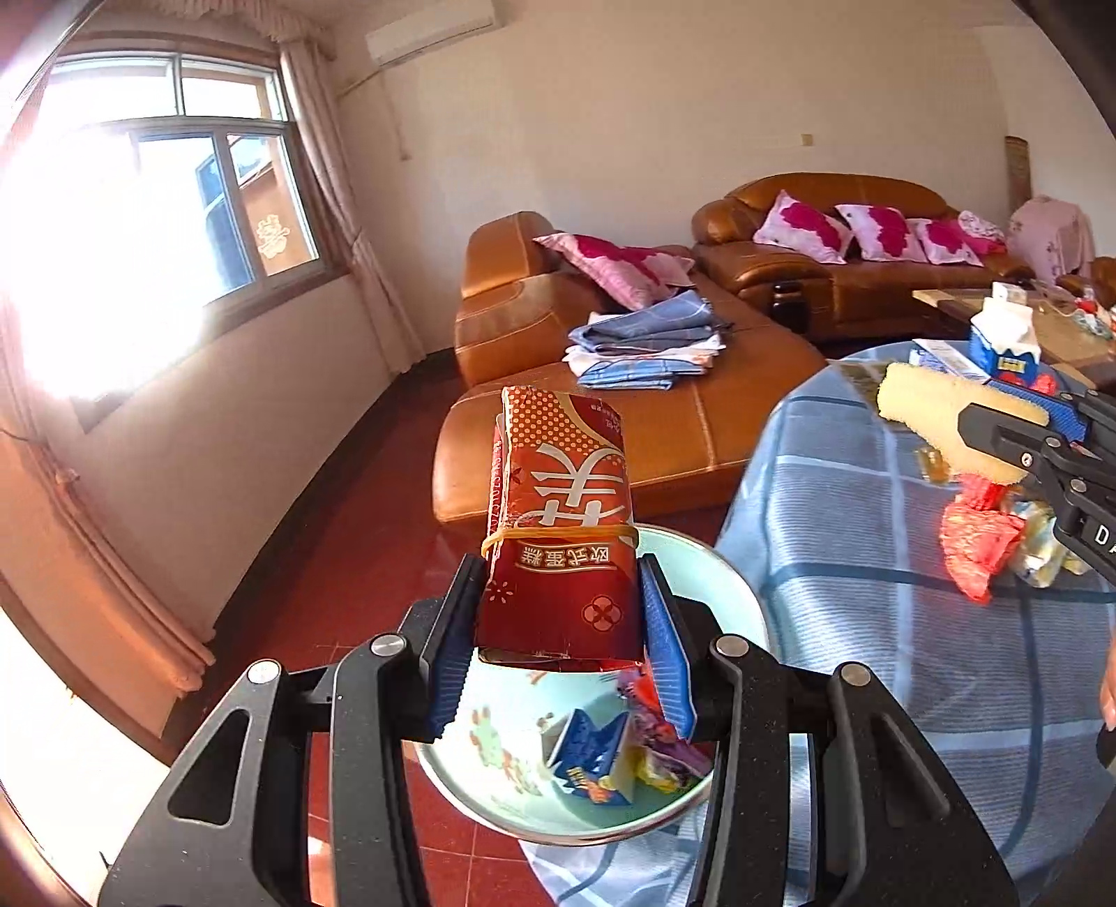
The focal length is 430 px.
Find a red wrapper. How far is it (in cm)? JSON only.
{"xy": [559, 605], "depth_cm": 10.5}
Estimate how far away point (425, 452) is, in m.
1.899
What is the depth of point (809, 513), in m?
0.254
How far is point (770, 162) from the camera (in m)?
2.002
